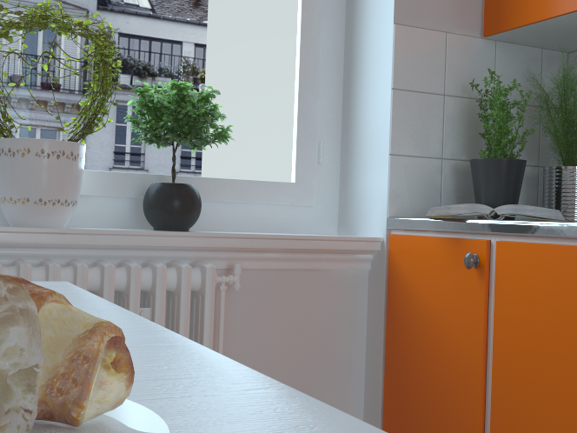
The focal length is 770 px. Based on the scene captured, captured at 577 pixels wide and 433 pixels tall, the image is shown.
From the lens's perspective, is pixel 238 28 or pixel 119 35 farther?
pixel 238 28

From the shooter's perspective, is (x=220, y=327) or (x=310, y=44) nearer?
(x=220, y=327)

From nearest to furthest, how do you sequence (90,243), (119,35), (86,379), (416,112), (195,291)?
(86,379)
(90,243)
(195,291)
(119,35)
(416,112)

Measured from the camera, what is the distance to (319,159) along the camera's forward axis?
7.81 feet

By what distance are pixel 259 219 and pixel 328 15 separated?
2.23ft

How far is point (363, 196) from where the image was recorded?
90.8 inches

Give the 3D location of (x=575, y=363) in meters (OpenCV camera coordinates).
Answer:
(0.58, 0.30, 1.59)

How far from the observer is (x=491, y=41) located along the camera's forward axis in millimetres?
2354

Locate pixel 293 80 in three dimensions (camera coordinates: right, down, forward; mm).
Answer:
(14, -414, 2337)

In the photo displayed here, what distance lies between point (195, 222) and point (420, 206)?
0.66 m

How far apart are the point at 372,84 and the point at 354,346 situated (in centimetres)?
77

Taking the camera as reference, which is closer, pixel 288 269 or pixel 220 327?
pixel 220 327

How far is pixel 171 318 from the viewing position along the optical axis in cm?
193

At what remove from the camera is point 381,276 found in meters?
2.21

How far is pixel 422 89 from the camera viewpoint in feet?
7.35

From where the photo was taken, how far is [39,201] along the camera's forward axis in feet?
5.88

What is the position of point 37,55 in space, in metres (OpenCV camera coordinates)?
(-0.66, -0.42, 1.99)

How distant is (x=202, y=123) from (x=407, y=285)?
708mm

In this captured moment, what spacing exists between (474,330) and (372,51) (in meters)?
0.89

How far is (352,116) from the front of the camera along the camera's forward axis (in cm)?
238

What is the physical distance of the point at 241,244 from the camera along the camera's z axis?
79.4 inches

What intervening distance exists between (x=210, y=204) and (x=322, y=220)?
14.9 inches

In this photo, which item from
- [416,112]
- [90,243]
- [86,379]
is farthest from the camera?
[416,112]
